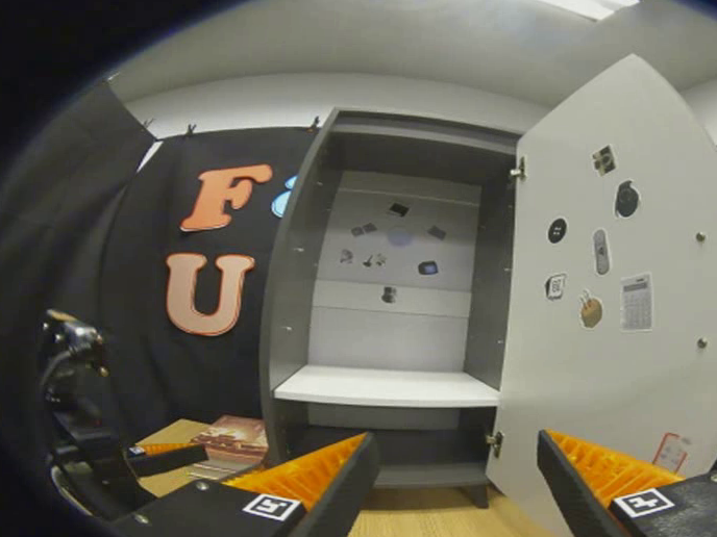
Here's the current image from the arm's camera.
Question: What depth would a depth sensor at the camera report for point (397, 64) in millimetres? Number only.
Answer: 1563

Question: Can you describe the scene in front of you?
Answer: A tall grey piece of furniture stands open, with a white shelf inside and picture cutouts stuck to its back panel and its light-coloured door. To the left, black fabric hangs with large letter cutouts on it, including an F and a U. Orange and black gripper fingers reach in from the bottom of the view.

Question: What's the range from the camera to point (362, 153) in millimetres? Number only.
Answer: 735

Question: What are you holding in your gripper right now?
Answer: Nothing.

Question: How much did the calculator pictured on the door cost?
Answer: Can't tell from the photo.

Question: hey which is further back, the open cabinet located at (400, 313) or the door located at (629, 313)
Answer: open cabinet

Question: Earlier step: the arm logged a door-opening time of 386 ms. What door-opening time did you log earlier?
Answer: The logged door-opening time was 386 ms.

